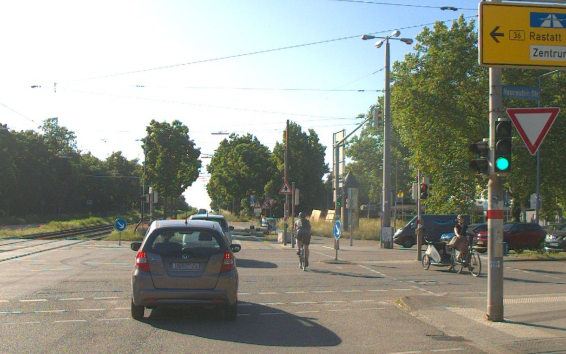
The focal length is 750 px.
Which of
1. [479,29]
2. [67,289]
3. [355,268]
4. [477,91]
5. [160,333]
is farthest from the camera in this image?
[477,91]

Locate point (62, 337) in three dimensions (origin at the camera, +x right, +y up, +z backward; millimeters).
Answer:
(-2940, -2039, -9849)

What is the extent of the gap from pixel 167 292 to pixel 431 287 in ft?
30.9

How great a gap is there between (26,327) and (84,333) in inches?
45.9

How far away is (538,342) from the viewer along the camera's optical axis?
10.6 metres

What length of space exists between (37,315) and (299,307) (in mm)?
4672

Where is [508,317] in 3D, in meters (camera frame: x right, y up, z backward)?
(3.84, -2.28, -12.85)

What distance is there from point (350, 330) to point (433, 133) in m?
50.3

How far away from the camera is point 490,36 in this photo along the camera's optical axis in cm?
1241

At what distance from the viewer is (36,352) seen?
8.76 metres

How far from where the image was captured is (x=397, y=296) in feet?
53.3

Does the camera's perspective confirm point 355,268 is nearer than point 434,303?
No

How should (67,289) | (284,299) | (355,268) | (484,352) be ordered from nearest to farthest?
1. (484,352)
2. (284,299)
3. (67,289)
4. (355,268)

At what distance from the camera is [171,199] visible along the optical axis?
76191 mm

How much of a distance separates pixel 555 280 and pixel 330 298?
8893 millimetres

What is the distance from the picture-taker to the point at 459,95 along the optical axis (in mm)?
58621

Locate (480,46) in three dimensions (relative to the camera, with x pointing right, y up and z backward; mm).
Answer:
(3138, 1975, -12169)

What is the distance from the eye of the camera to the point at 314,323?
1183cm

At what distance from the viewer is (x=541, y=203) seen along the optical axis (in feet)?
179

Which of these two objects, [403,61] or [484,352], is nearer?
[484,352]

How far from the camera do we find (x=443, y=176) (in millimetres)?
60888

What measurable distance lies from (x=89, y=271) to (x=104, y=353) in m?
12.9

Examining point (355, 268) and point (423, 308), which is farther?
point (355, 268)
